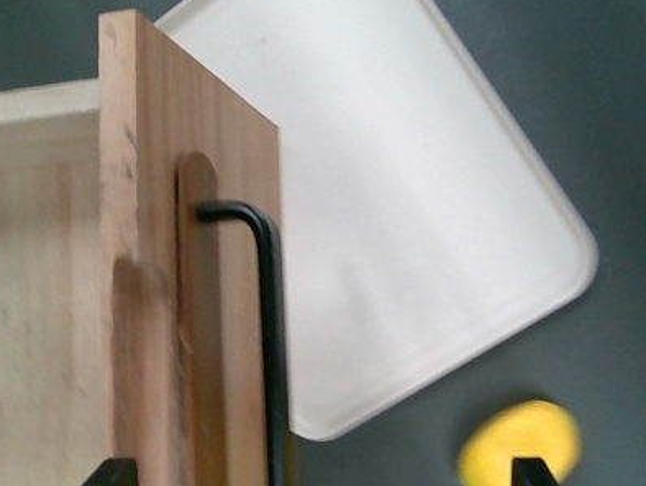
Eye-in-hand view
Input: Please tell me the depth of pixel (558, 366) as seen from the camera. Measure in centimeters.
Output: roughly 44.7 centimeters
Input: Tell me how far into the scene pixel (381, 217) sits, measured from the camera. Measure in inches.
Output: roughly 19.6 inches
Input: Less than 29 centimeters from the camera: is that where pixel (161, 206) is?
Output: yes
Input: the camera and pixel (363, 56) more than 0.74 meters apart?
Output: no
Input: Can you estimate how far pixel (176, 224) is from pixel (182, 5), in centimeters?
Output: roughly 42.3 centimeters
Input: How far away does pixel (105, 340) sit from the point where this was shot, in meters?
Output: roughly 0.169 meters
